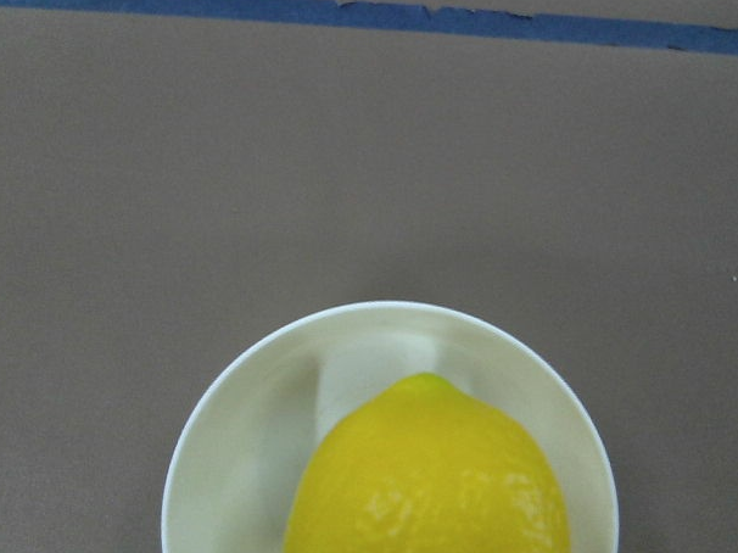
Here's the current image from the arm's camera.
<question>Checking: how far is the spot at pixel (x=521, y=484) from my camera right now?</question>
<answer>14.5 cm.</answer>
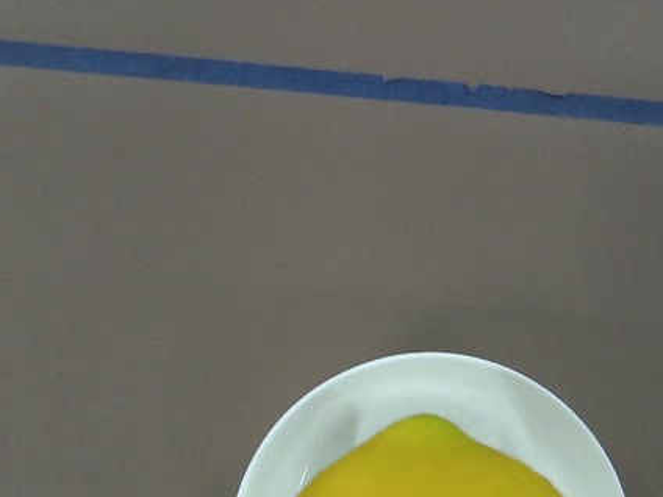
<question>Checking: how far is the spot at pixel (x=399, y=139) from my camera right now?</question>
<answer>27.9 cm.</answer>
